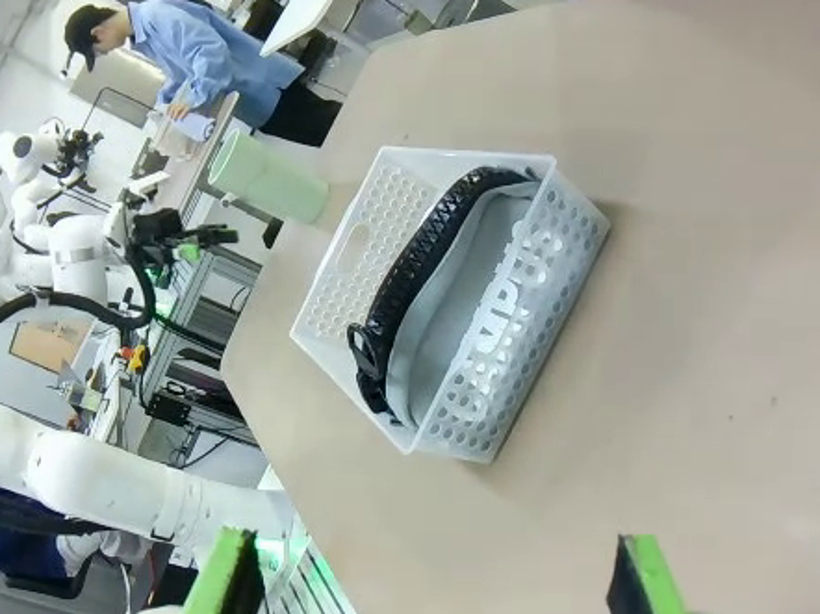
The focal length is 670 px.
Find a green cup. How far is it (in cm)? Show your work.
Position in the image: (251, 173)
Opposite edges: (254, 206), (283, 159)
Apparent size = √((283 − 254)² + (206 − 159)²) = 55 px
Physical size ≈ 7.8 cm
Depth = focal length × physical size / apparent size = 670 × 7.8 / 55 = 95.0 cm
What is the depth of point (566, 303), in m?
0.453
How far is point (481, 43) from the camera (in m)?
0.734
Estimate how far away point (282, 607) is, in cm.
89.1
